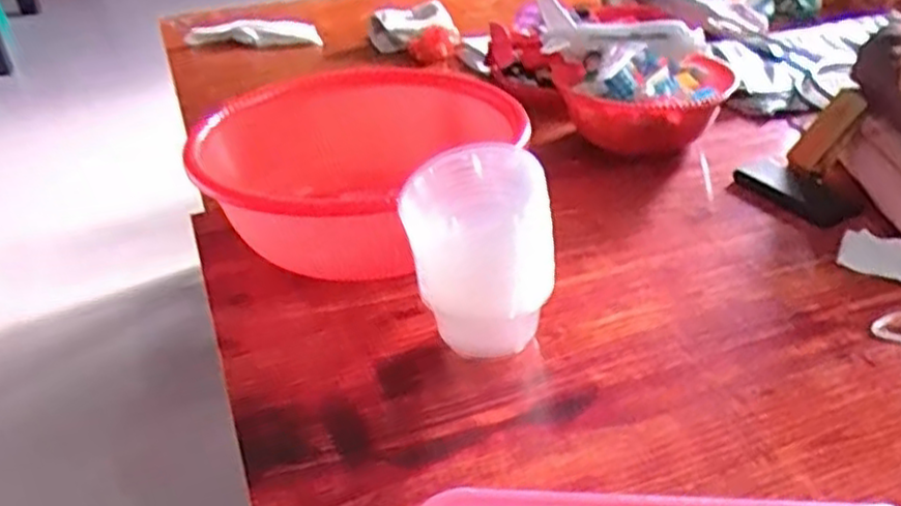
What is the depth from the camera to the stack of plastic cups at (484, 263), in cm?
67.0
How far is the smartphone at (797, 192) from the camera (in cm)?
87.7
